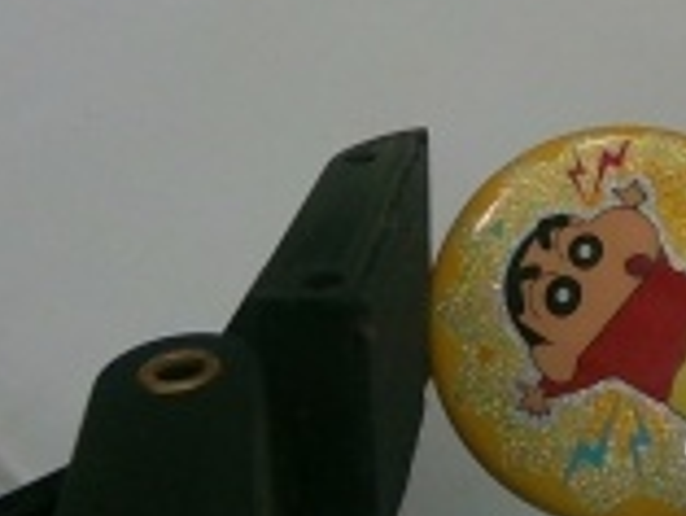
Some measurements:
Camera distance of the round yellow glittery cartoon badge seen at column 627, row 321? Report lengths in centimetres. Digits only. 8.5
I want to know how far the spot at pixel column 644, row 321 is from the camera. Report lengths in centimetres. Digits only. 8.5
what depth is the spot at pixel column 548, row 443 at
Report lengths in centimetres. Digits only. 8.4
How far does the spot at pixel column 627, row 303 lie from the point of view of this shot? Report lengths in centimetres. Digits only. 8.6
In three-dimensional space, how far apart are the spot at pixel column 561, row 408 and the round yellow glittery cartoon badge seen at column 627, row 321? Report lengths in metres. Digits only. 0.010
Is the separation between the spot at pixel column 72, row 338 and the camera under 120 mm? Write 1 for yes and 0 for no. 0
